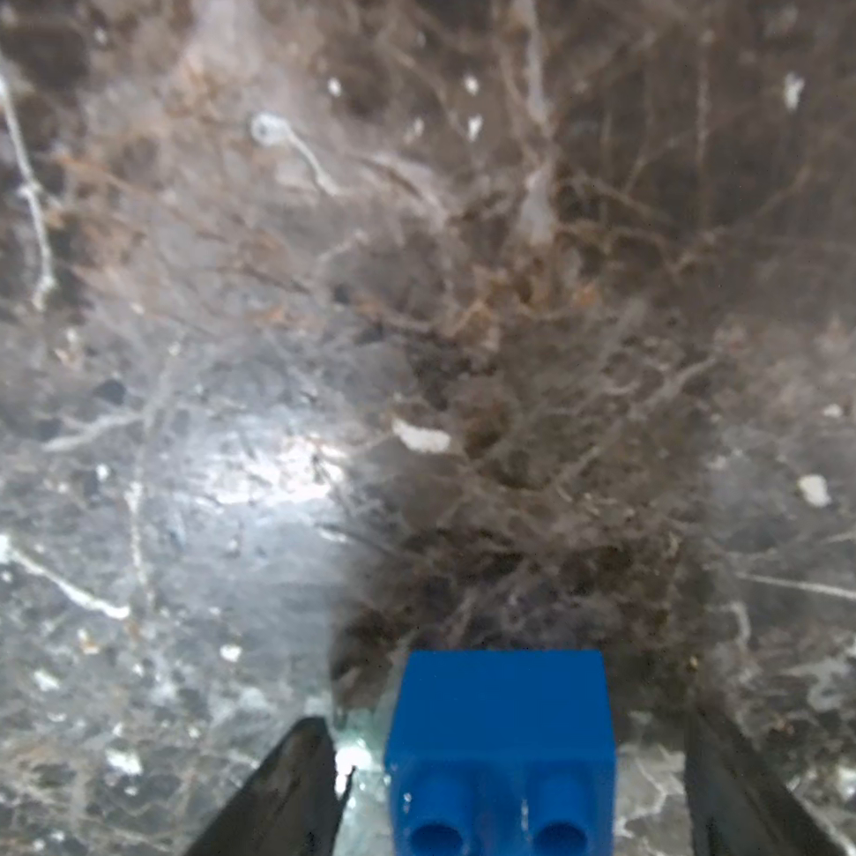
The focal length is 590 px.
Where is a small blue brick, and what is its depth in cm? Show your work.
Pixel: (499, 750)
Endpoints: (390, 795), (613, 795)
Size in the image = 613 − 390 = 223 px
Physical size ≈ 3.2 cm
Distance = focal length × physical size / size in the image = 590 × 3.2 / 223 = 8.5 cm
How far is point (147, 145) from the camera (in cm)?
7.3
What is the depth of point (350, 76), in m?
0.070
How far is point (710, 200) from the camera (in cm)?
7.4
